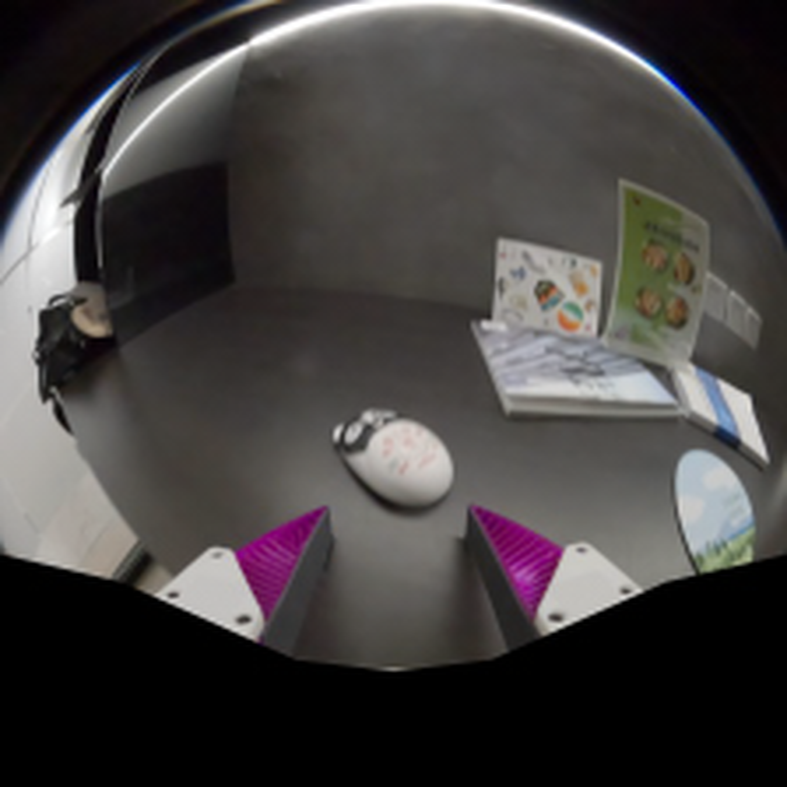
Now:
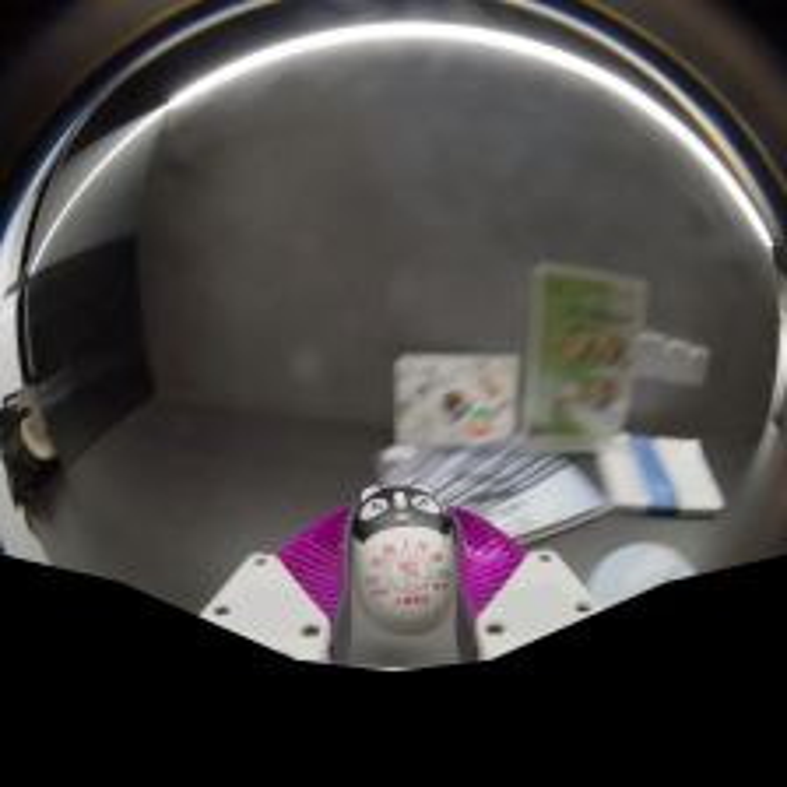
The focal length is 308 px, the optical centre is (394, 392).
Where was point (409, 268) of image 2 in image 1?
[508, 168]
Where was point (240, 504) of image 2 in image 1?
[328, 351]
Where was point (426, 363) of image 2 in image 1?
[521, 250]
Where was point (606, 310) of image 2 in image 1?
[678, 234]
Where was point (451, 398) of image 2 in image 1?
[543, 287]
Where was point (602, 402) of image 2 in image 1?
[676, 321]
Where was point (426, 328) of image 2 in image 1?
[523, 221]
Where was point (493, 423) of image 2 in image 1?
[580, 320]
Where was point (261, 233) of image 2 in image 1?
[365, 131]
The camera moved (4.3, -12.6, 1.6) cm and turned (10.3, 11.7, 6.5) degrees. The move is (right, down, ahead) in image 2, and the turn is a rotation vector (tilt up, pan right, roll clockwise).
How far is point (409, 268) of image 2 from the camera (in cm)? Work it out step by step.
In image 1: (508, 168)
Lens distortion: too large to triangulate
Estimated depth ≈ 49.1 cm
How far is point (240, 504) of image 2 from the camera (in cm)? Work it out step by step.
In image 1: (328, 351)
Lens distortion: too large to triangulate
Estimated depth ≈ 37.7 cm
